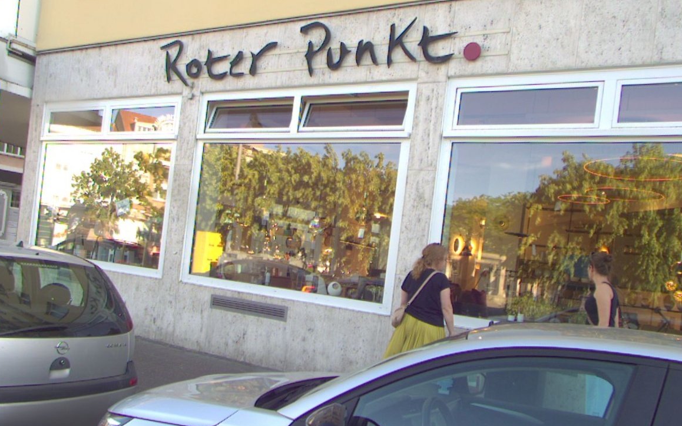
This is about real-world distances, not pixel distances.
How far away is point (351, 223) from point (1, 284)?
9.26 meters

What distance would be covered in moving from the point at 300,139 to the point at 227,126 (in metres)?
1.88

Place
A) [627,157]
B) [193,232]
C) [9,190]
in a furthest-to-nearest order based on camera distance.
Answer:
[9,190]
[193,232]
[627,157]

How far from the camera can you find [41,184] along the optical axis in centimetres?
993

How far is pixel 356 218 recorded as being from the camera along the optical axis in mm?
12529

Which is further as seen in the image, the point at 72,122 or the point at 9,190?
the point at 9,190

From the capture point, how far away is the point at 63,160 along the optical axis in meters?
10.4

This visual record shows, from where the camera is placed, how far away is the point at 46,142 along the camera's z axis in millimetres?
9977

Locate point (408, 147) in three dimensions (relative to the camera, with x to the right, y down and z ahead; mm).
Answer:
(762, -696, 6749)

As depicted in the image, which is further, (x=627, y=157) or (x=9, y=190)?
(x=9, y=190)

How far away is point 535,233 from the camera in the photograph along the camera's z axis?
766 inches

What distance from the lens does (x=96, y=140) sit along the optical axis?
929 cm

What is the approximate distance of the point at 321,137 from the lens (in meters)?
7.28

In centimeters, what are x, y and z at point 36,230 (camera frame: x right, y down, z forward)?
(-527, 29, 984)

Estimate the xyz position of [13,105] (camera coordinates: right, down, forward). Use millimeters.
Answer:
(-6180, -1933, 10948)

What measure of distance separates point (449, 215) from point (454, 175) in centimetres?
45

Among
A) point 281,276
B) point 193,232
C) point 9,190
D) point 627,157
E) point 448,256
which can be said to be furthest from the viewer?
point 9,190

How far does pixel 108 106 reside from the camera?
30.6 feet

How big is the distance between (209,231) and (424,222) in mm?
3516

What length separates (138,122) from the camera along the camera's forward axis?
1193 centimetres

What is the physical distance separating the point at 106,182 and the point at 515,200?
26.0 ft

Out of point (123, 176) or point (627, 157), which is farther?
point (123, 176)

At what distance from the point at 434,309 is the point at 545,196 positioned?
10.2 m
